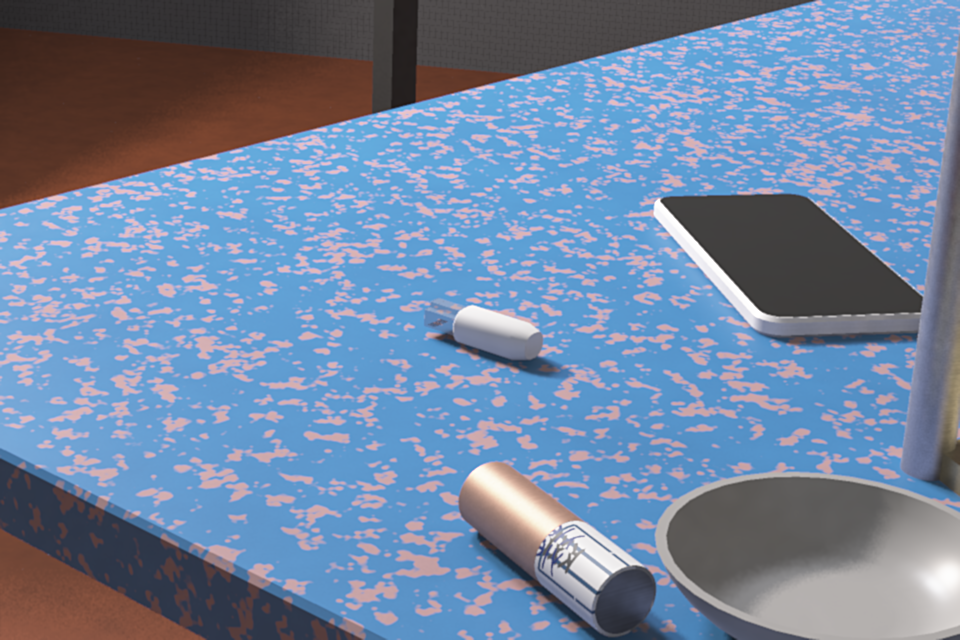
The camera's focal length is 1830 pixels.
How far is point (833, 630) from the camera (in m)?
0.485
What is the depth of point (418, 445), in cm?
59.1
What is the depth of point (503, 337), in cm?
65.6
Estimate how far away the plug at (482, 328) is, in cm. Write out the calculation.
Physical span ≈ 1.3 cm
Edge pixels: (477, 347), (488, 311)
Span in the image = sqrt((488 - 477)^2 + (347 - 311)^2) = 38 px
Depth = focal length * physical span / span in the image = 1830 * 1.3 / 38 = 62.6 cm
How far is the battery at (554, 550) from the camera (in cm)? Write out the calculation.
Physical span ≈ 2.0 cm
Edge pixels: (534, 577), (578, 518)
Span in the image = sqrt((578 - 534)^2 + (577 - 518)^2) = 74 px
Depth = focal length * physical span / span in the image = 1830 * 2.0 / 74 = 49.5 cm
